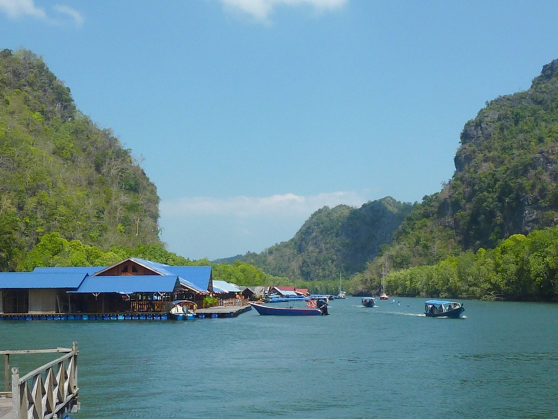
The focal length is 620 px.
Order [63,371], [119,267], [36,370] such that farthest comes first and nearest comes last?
[119,267] → [63,371] → [36,370]

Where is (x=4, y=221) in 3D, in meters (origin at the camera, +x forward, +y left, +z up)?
(75.06, 33.15, -1.49)

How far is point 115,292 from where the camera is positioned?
184 feet

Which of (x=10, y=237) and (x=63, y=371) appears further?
(x=10, y=237)

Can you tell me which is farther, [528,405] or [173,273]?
[173,273]

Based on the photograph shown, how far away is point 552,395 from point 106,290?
138 feet

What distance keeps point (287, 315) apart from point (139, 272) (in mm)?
20558

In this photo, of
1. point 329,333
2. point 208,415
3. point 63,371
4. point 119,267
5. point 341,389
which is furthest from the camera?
point 119,267

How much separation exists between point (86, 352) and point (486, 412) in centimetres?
2196

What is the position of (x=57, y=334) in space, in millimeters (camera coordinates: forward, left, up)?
(43188, 15417, -8720)

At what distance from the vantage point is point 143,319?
58750mm

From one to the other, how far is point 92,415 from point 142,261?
1772 inches

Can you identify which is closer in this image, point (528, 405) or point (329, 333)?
point (528, 405)

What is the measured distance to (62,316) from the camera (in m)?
58.1

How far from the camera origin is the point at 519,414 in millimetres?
20531

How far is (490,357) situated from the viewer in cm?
3347

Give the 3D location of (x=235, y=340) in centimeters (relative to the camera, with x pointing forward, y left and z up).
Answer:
(4247, 294, -896)

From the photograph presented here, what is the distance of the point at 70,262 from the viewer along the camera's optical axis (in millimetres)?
77125

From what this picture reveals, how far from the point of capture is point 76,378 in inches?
685

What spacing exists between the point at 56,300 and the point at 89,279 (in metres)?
3.61

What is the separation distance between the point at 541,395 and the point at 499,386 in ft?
7.43

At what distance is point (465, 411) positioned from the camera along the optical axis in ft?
69.2

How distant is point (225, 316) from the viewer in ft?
217
